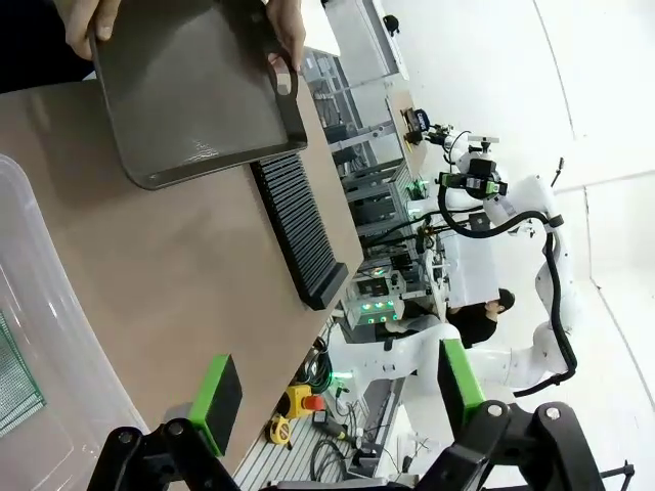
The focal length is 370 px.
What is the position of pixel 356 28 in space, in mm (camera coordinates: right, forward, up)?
(321, 3650, 2513)

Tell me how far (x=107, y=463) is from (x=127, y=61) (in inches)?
15.79

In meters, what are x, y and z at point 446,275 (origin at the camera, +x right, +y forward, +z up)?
(0.941, 2.839, -0.196)

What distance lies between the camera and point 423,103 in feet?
12.903

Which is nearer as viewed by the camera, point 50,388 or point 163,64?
point 50,388

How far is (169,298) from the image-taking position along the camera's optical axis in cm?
46.6

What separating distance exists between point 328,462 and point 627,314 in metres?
4.151

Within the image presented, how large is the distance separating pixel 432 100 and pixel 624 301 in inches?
133.08

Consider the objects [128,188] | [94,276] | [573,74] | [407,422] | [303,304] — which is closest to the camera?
[94,276]

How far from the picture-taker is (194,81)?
1.414 ft

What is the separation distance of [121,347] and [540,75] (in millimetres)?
4444

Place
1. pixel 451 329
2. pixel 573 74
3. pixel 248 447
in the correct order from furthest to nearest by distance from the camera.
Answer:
1. pixel 573 74
2. pixel 451 329
3. pixel 248 447

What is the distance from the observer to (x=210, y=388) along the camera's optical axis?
118 mm

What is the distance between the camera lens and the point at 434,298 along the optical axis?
2.764 m

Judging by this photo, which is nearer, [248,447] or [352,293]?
[248,447]

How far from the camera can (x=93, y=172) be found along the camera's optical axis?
0.381 m

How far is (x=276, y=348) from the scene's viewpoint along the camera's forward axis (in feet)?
2.198

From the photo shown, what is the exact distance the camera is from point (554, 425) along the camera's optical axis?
3.20 inches

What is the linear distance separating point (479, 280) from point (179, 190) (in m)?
2.482

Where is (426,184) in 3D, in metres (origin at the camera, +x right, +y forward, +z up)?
(0.840, 3.067, 0.569)

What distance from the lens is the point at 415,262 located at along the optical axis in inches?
107.06

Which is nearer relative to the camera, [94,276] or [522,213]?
[94,276]

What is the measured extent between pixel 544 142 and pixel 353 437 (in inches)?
156.04
